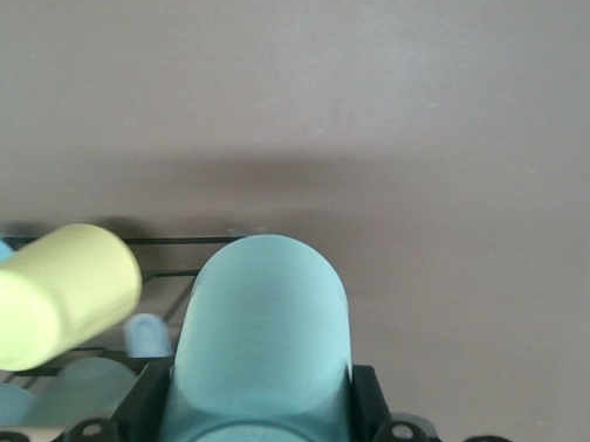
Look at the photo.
Q1. camera distance: pixel [248, 427] less than pixel [457, 98]? Write 1 for yes and 0 for no.
A1. 1

Q2. Can you estimate how far pixel [104, 150] is from pixel [457, 98]?
A2. Approximately 11 inches

Q3. Which is nearest the camera out of pixel [104, 150] and pixel [84, 392]?
A3. Pixel [84, 392]

Q4. is pixel [148, 111] further away than 8.5 inches from cam
Write 1 for yes and 0 for no.
A4. 1

Q5. Estimate the camera's range to pixel [95, 204].
A5. Approximately 15 inches

Q6. distance camera pixel [452, 163]
A6. Approximately 14 inches

Q7. How far off is pixel [95, 204] from pixel [452, 163]?
A7. Approximately 12 inches

Q8. how far pixel [84, 392] from pixel [148, 111]
A8. Approximately 9 inches

